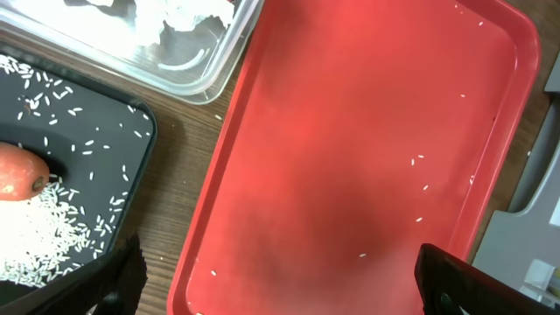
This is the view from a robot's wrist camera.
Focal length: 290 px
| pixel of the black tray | 104,131 |
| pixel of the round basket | no round basket in this image |
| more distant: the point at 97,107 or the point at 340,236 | the point at 340,236 |
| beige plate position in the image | not found |
